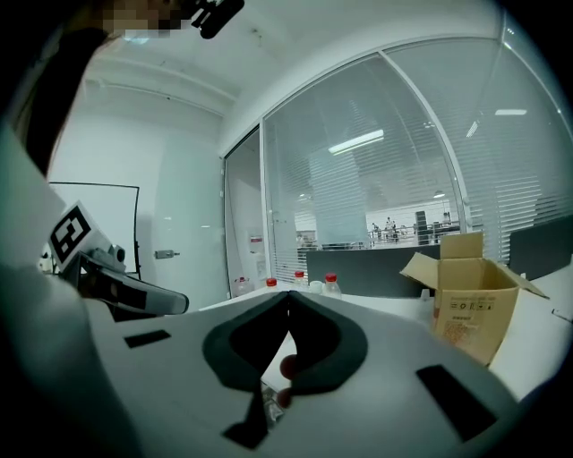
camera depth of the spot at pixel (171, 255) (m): 1.027
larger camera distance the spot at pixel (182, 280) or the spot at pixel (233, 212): spot at pixel (233, 212)
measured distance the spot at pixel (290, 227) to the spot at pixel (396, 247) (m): 0.690
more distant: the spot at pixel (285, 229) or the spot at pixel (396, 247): spot at pixel (285, 229)
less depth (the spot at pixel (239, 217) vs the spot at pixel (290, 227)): spot at pixel (290, 227)
